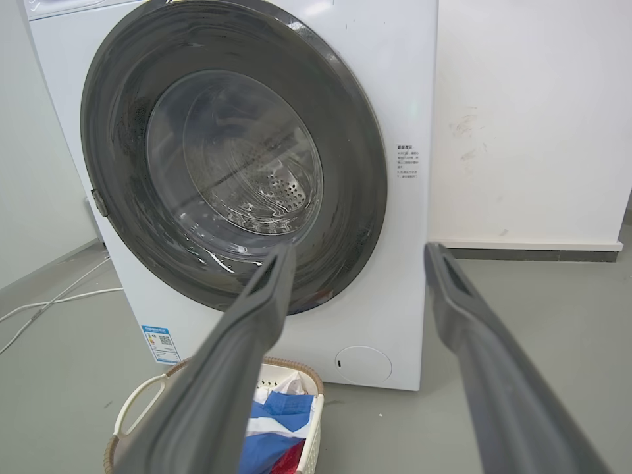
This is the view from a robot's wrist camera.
What is the true 3D distance from the spot at pixel (x=398, y=58) to the spot at pixel (x=554, y=195)? Use a full sentence. The segment joining the spot at pixel (x=398, y=58) and the spot at pixel (x=554, y=195) has a length of 0.855m.
Work out how far the spot at pixel (x=236, y=127) is from the spot at pixel (x=33, y=266). Use a full sentence. The real-world distance between the spot at pixel (x=236, y=127) and the spot at pixel (x=33, y=266) is approximately 1.152m.
Which is more close to camera, the spot at pixel (x=238, y=195) or the spot at pixel (x=33, y=266)? Use a full sentence. Between the spot at pixel (x=238, y=195) and the spot at pixel (x=33, y=266), the one that comes first in depth is the spot at pixel (x=238, y=195).
Is the spot at pixel (x=385, y=74) or is the spot at pixel (x=236, y=127) the farther one from the camera? Use a full sentence. Comparing how far the spot at pixel (x=385, y=74) and the spot at pixel (x=236, y=127) are from the camera, the farther is the spot at pixel (x=236, y=127).
Please tell me whether the spot at pixel (x=554, y=195) or the spot at pixel (x=398, y=58) is farther from the camera. Use a full sentence. Looking at the spot at pixel (x=554, y=195) and the spot at pixel (x=398, y=58), the one further back is the spot at pixel (x=554, y=195).
From where this photo was taken, how far away is the spot at pixel (x=572, y=329)? Use a full sentence. The spot at pixel (x=572, y=329) appears at a camera distance of 0.755m.
